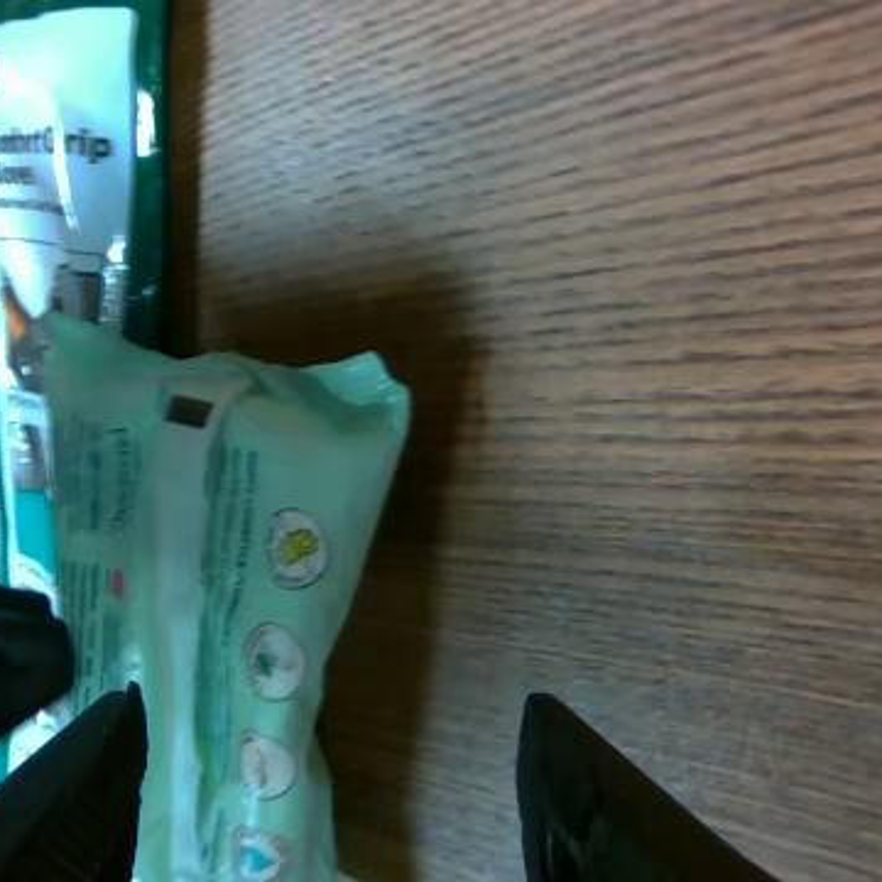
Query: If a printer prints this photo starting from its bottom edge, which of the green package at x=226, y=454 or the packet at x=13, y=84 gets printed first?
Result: The green package
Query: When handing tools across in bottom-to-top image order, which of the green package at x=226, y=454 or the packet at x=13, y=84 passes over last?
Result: The packet
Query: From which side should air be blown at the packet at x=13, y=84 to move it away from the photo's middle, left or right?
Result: Right
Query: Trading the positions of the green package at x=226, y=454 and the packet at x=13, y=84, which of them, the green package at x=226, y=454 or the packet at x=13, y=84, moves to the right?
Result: The packet
